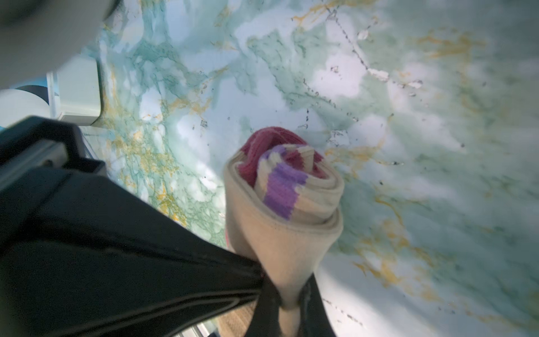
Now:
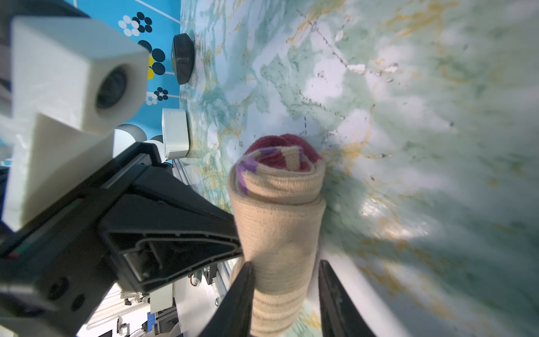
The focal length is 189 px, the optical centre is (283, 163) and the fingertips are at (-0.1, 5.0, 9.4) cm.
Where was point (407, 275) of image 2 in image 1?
[403, 269]
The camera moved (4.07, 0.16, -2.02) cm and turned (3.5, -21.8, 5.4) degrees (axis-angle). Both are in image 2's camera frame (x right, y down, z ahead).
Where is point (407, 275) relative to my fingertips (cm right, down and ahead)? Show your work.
In image 1: (403, 269)
Lens distortion: small
Without the rotation = (403, 269) rotated by (-3.5, 21.8, -5.4) degrees = (575, 318)
Disparity in x = 575 - 407 = 168 px
Pixels from centre = 575 - 283 = 292 px
Depth = (focal length · move right - pixels from centre · move ahead) / disparity = (189 · 4.07 - 292 · (-2.02)) / 168 = (769.23 - (-589.84)) / 168 = 1359.07 / 168 = 8.1 cm
Right of the camera ≈ 5.3 cm
Down from the camera ≈ 4.5 cm
From the fingertips = (right, down, depth) - fingertips = (5.3, 4.5, 8.1) - (-0.1, 5.0, 9.4) = (5.4, -0.5, -1.3) cm
If I closed now, would that point be between the fingertips? no
